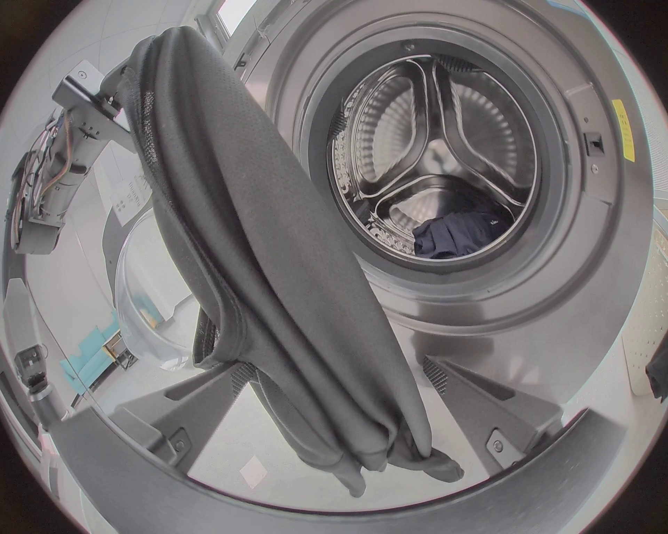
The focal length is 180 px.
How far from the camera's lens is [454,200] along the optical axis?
1.246 feet

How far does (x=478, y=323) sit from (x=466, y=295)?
0.183ft

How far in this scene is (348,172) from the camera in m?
0.496

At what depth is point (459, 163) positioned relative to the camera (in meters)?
0.319

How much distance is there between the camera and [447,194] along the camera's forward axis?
0.384 metres

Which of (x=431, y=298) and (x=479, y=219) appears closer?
(x=431, y=298)

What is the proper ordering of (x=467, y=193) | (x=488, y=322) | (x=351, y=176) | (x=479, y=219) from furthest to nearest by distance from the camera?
(x=351, y=176)
(x=467, y=193)
(x=479, y=219)
(x=488, y=322)

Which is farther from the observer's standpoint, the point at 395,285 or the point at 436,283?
the point at 395,285

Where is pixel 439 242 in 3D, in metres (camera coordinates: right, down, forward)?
(0.185, -0.042, 0.290)

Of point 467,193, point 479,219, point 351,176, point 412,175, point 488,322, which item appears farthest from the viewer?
point 351,176

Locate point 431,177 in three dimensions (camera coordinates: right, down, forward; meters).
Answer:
(0.235, -0.216, 0.381)

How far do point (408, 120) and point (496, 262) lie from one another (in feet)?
1.241

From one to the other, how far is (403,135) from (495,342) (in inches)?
18.29

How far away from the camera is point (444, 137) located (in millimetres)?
304

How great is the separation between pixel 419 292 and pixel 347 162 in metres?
0.421

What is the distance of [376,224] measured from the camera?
51.7cm

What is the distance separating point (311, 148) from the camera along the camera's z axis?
225 mm

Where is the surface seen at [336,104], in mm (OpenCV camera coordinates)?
(3, -218, 192)

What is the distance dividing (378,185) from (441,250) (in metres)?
0.304

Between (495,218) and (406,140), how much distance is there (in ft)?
0.924

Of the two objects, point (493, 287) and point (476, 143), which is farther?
point (476, 143)

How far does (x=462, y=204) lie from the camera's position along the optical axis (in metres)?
0.372

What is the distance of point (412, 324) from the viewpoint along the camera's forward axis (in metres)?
0.279
